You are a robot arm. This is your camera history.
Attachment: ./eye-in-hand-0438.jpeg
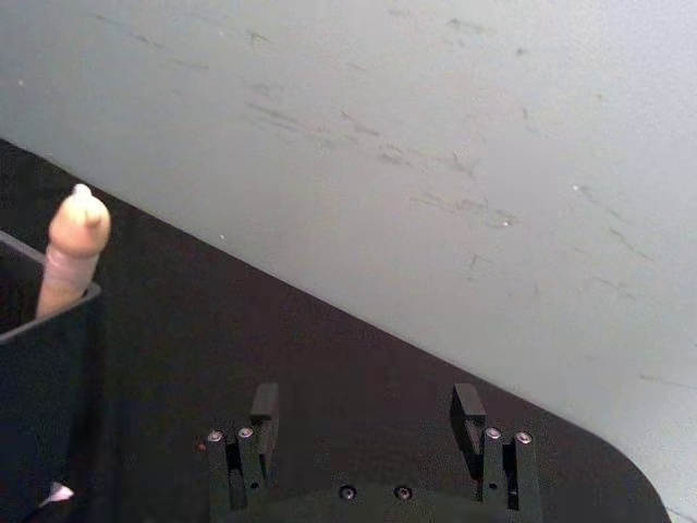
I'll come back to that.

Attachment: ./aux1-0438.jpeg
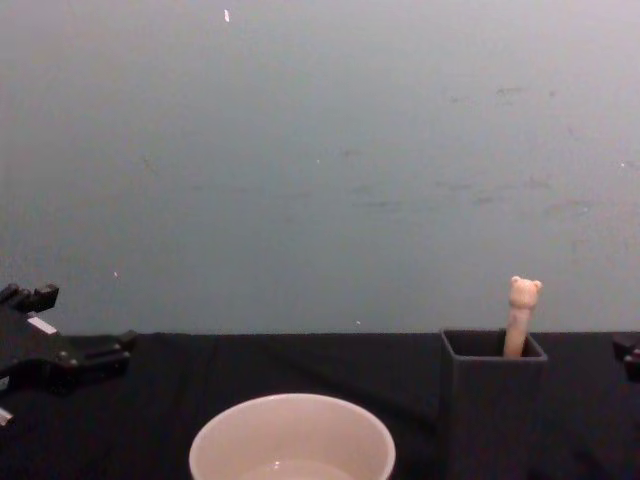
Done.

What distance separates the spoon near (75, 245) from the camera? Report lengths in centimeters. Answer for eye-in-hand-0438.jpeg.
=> approximately 14.2cm
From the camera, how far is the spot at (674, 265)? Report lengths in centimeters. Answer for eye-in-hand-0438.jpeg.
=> approximately 35.3cm
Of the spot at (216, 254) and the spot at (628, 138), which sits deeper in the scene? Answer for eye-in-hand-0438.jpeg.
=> the spot at (216, 254)
